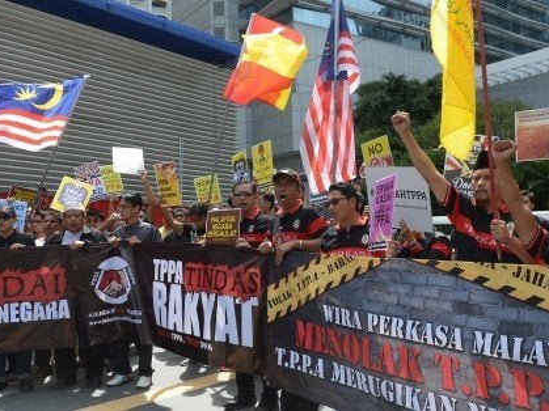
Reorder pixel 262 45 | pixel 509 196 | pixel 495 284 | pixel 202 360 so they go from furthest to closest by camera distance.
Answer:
pixel 262 45 → pixel 202 360 → pixel 509 196 → pixel 495 284

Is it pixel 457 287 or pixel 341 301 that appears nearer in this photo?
pixel 457 287

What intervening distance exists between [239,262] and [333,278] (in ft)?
3.65

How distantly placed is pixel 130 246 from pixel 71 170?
10534 millimetres

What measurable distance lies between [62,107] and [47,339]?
2944mm

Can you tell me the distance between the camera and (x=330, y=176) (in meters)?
6.54

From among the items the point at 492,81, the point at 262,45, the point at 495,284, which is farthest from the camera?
the point at 492,81

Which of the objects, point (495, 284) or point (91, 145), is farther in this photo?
point (91, 145)

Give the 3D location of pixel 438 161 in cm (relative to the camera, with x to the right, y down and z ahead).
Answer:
(864, -232, 3529)

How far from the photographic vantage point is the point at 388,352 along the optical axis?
363 cm

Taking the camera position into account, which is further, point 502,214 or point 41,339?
point 41,339

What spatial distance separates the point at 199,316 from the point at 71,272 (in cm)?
154

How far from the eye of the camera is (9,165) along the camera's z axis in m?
14.9

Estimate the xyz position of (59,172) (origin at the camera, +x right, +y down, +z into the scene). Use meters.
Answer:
(-4.89, -0.76, 15.73)

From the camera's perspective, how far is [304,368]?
433cm

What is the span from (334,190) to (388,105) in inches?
1585

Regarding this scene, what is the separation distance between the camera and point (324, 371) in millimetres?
4138

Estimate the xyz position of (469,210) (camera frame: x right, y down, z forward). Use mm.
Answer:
(1246, 29, 4262)

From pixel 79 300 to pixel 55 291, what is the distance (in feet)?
0.74

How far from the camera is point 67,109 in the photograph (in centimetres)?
794

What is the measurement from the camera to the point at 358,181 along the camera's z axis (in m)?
9.30

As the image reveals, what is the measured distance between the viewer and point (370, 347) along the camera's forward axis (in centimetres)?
377

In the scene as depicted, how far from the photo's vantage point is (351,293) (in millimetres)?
3965
